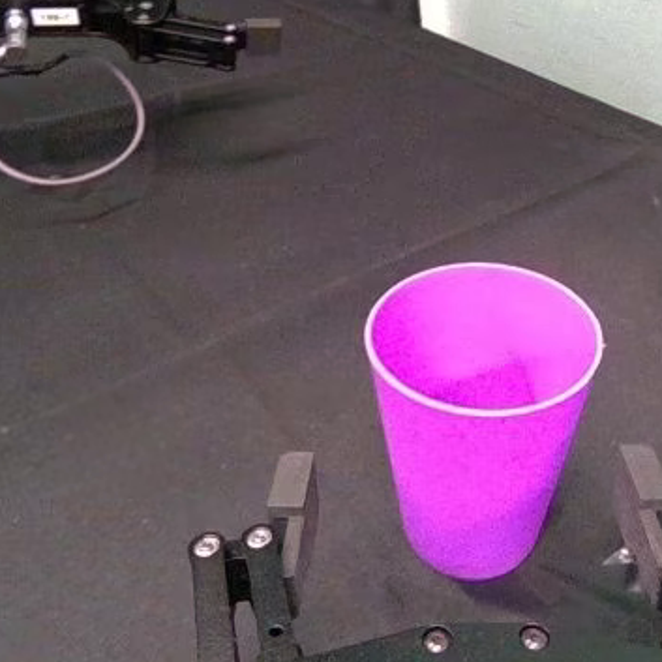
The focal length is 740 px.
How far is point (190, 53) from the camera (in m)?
0.379
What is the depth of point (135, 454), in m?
0.268
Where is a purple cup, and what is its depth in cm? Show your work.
Location: (482, 349)
Edge pixels: (412, 544), (509, 266)
Apparent span = sqrt((509 - 412)^2 + (544 - 266)^2) = 294 px
True span ≈ 9.1 cm
Distance = focal length * true span / apparent span = 740 * 9.1 / 294 = 22.9 cm
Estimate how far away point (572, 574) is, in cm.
22.7
